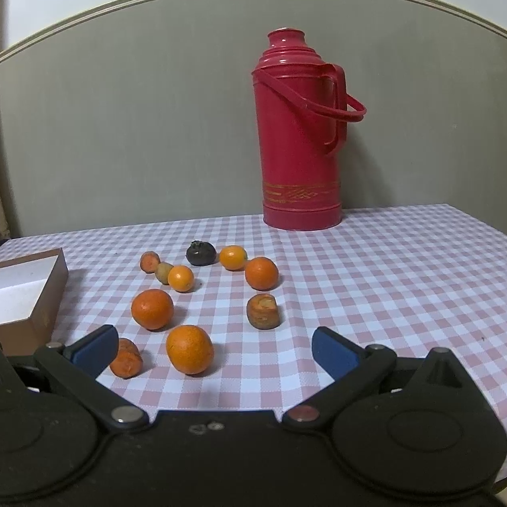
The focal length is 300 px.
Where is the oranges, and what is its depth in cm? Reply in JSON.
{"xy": [190, 349], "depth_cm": 21.2}
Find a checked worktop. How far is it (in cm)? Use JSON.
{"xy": [384, 274], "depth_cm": 32.7}
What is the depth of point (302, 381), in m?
0.200
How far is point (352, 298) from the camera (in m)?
0.294
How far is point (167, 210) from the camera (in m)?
0.672
